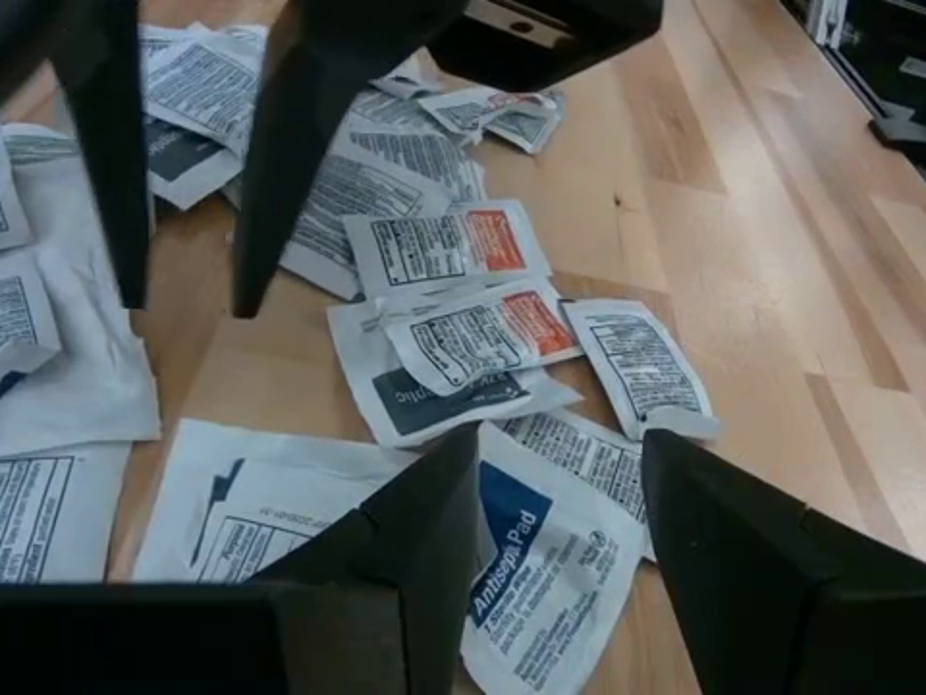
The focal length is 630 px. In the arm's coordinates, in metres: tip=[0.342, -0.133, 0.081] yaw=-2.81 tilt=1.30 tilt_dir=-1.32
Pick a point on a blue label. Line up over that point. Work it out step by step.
Blue label: at (514, 502)
Spot straight below the gripper: (510, 570)
Offset right in the image ≈ 0.000 m
Offset up in the image ≈ 0.014 m
Image right, in the arm's axes = (cos(yaw), sin(yaw)) = (cos(-2.81), sin(-2.81)) = (-0.946, -0.326)
Image up, in the arm's axes = (-sin(yaw), cos(yaw)) = (0.326, -0.946)
Move = offset right × image right + offset up × image up = 0.000 × (-0.946, -0.326) + 0.014 × (0.326, -0.946) = (0.005, -0.013) m
Goal = tip + move = (0.342, -0.133) + (0.005, -0.013) = (0.347, -0.146) m
Distance to move = √(0.005² + (-0.013)²) = 0.014 m
Lined up already (within 0.02 m)? 0.014 < 0.02, so yes
